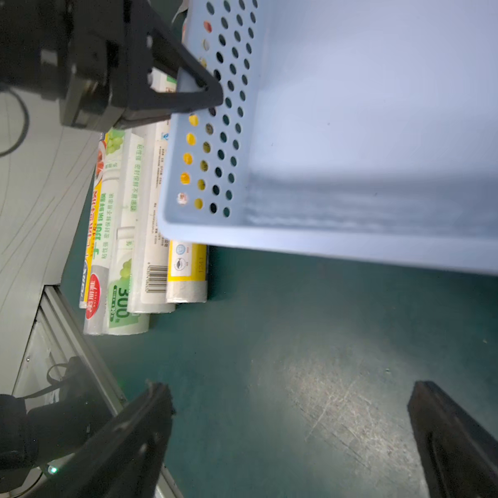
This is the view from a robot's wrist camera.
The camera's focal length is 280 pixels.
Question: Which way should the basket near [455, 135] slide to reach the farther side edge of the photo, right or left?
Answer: left

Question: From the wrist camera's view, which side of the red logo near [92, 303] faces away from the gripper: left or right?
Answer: left

